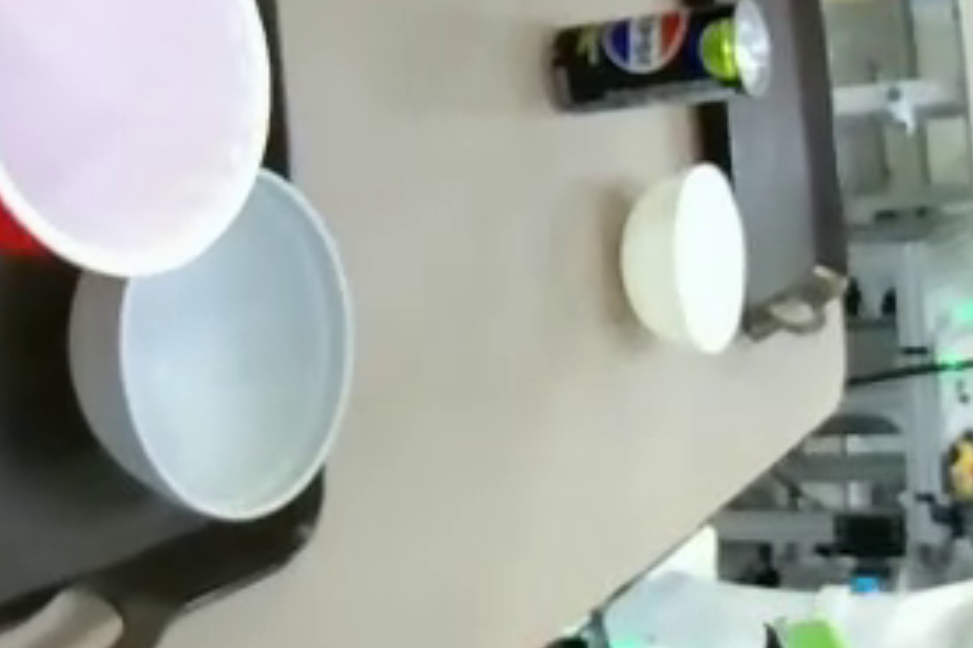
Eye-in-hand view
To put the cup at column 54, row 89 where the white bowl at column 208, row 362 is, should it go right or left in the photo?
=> Right.
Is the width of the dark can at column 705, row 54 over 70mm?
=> No.
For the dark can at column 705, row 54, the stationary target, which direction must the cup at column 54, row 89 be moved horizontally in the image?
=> Right.
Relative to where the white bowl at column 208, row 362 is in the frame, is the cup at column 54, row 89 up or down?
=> Up.
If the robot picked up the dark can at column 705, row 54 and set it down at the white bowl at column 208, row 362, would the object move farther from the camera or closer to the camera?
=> Closer.
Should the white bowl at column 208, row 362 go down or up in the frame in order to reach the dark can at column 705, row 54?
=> Up.
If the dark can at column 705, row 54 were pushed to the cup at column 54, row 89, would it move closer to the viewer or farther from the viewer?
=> Closer.
